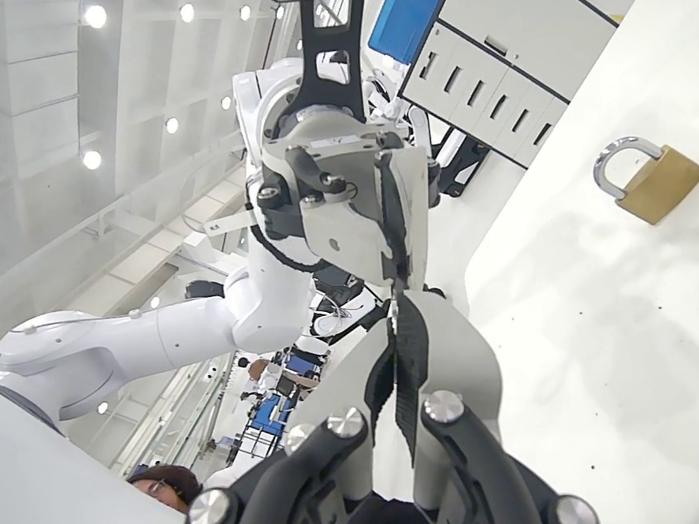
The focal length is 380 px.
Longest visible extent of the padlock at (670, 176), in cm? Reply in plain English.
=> The true length of the padlock at (670, 176), not its pixel size, is 6.1 centimeters.
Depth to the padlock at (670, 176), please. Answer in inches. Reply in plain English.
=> The estimated depth of the padlock at (670, 176) from the camera is 9.0 inches.
